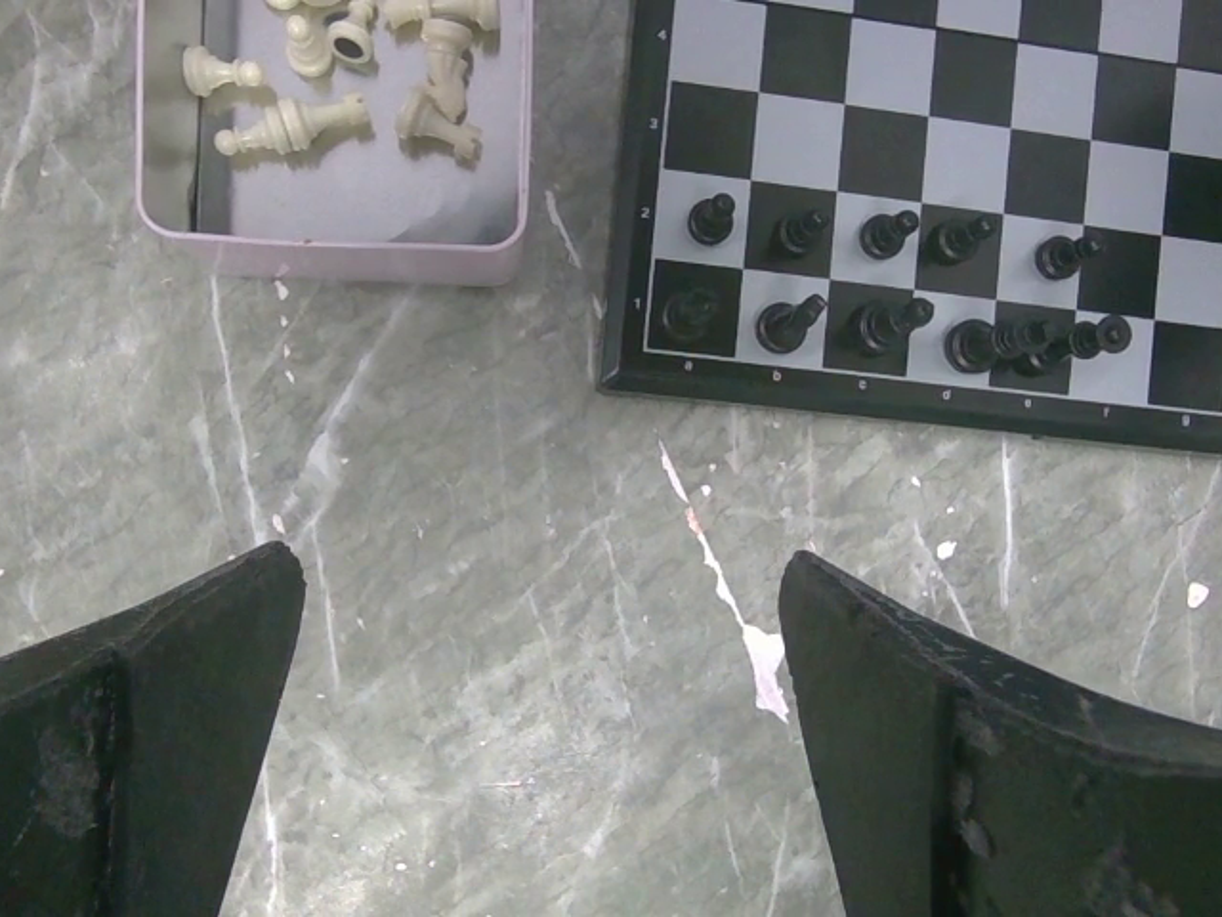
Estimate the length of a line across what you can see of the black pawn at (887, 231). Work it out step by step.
Physical span ≈ 2.1 cm
Endpoints: (866, 253), (909, 210)
Apparent span = √((909 - 866)² + (253 - 210)²) = 61 px
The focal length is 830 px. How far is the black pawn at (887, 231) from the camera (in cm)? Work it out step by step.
Distance = focal length · physical span / apparent span = 830 · 2.1 / 61 = 28.6 cm
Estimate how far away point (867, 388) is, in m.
0.293
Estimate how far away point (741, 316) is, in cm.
28.9
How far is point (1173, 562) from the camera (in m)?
0.322
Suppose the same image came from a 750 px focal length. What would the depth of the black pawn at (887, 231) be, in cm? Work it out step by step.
Distance = focal length · physical span / apparent span = 750 · 2.1 / 61 = 25.8 cm
